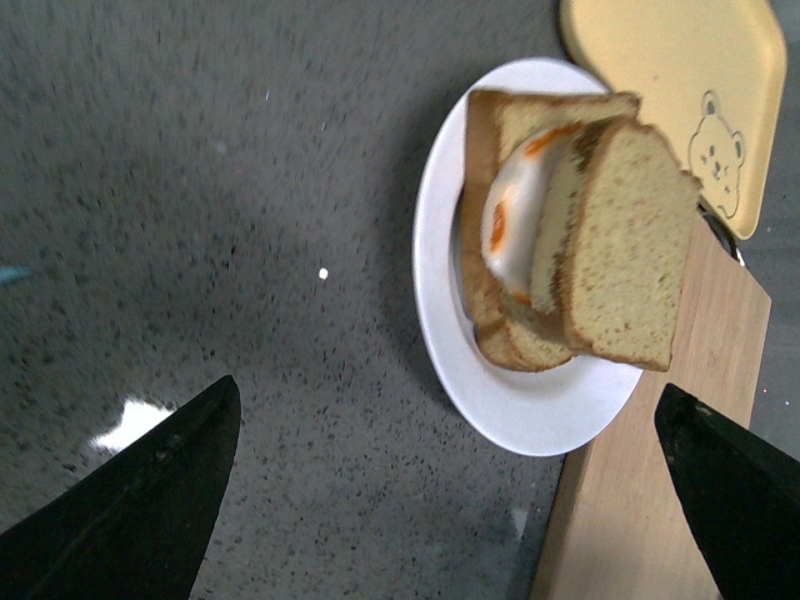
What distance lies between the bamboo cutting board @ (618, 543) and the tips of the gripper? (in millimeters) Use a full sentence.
The bamboo cutting board sits 295 mm from the gripper's fingertips.
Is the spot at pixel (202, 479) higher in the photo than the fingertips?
No.
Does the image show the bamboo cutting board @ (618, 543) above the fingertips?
No.
